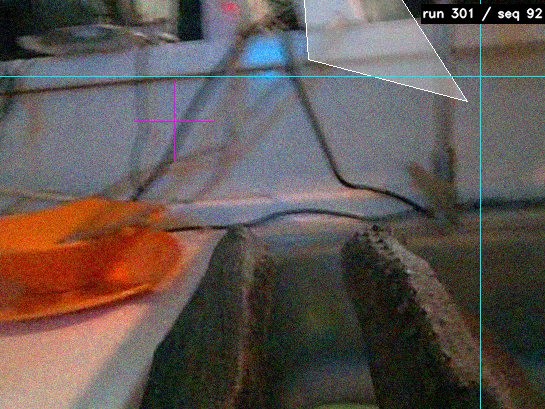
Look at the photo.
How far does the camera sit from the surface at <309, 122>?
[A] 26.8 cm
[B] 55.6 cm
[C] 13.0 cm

B

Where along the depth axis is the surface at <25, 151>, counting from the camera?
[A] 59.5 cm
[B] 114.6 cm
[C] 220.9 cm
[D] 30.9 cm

A

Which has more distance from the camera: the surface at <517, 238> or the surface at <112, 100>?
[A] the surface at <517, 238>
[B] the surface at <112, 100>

B

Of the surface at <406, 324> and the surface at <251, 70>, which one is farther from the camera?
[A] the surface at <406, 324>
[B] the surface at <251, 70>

B

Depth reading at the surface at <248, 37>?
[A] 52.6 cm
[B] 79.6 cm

A

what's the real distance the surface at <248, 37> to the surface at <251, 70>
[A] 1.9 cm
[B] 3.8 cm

B

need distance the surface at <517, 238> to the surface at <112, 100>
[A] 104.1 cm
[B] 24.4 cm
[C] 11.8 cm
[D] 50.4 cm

D

